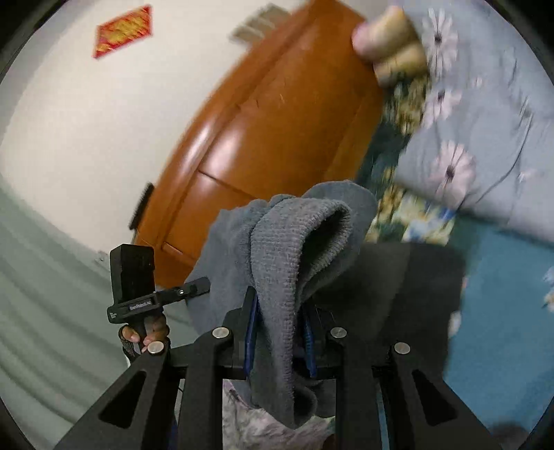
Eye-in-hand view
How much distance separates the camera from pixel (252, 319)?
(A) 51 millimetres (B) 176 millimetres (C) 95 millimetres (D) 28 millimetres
(C) 95 millimetres
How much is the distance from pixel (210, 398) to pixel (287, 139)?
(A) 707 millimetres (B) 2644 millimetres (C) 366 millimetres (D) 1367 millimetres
(A) 707 millimetres
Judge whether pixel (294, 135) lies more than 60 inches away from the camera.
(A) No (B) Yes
(A) No
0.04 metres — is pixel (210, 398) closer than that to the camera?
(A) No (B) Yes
(A) No
